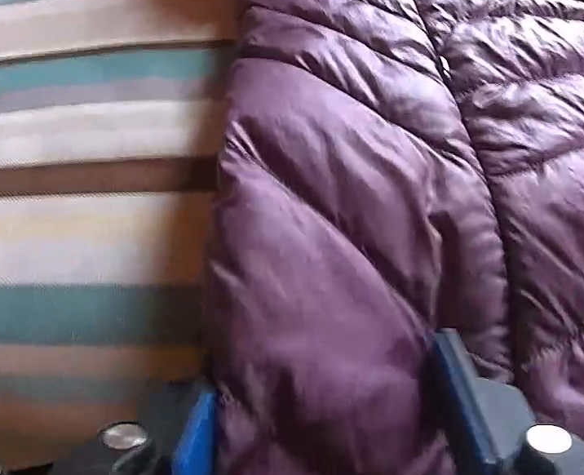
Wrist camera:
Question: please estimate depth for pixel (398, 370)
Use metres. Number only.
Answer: 0.111

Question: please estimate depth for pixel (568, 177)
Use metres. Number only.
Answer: 0.144

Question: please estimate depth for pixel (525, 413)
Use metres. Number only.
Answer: 0.083

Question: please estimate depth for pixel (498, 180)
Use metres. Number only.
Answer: 0.146

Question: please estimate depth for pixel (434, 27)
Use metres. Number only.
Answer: 0.203

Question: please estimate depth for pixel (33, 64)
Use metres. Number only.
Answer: 0.203

